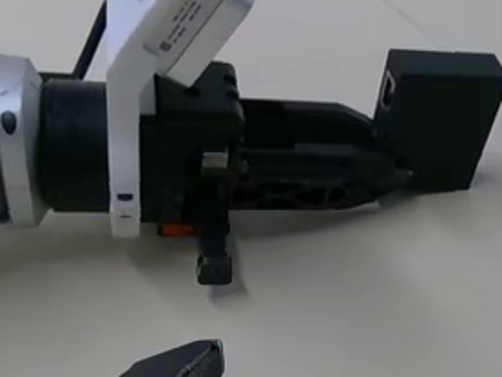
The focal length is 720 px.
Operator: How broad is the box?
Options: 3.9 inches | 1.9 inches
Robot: 1.9 inches
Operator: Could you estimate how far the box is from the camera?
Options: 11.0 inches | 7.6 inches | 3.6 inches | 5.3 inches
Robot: 11.0 inches
